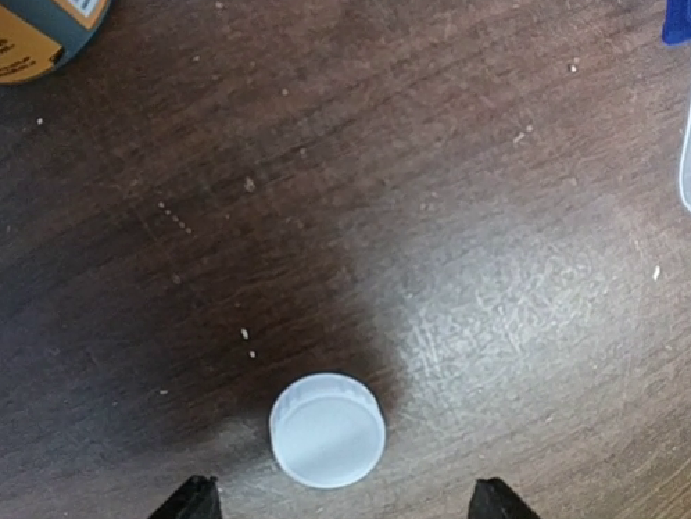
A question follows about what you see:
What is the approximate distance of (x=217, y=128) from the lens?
0.361 feet

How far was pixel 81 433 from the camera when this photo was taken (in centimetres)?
11.5

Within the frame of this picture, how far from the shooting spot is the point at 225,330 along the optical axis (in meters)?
0.117

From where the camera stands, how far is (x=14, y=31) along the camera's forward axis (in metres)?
0.071

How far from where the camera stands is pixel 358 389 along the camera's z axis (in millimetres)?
119

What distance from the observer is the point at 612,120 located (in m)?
0.125

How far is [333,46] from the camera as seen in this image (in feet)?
0.364

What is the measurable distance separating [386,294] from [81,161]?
8.7cm

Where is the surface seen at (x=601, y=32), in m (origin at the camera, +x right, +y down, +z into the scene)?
(0.081, -0.071, 0.120)

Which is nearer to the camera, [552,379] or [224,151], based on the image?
[224,151]

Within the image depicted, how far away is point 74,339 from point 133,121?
6.0 centimetres

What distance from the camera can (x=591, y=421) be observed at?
0.454ft

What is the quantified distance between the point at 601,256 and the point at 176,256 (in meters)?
0.123

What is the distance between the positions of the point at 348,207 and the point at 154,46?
0.066 meters

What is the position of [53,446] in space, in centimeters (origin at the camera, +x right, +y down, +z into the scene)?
(-8.8, 5.6, 11.4)

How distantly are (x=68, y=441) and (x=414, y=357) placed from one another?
0.344 ft

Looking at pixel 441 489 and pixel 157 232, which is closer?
pixel 157 232

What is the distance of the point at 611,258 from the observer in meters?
0.131

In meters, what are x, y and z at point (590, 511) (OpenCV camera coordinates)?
(0.095, 0.097, 0.146)

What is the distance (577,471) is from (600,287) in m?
0.067
